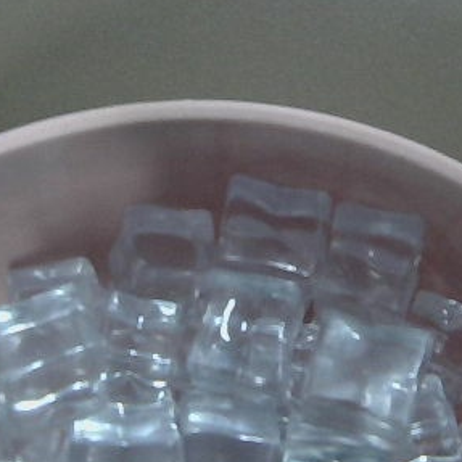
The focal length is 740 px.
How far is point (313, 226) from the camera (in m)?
0.17
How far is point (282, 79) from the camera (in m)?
0.23
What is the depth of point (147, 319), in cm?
17.3
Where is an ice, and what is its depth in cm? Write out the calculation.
Location: (274, 226)
Edge pixels: (223, 218), (325, 239)
Size in the image = √((325 − 223)² + (239 − 218)²) = 104 px
Physical size ≈ 2.4 cm
Distance from the camera = focal length × physical size ÷ size in the image = 740 × 2.4 ÷ 104 = 17.1 cm
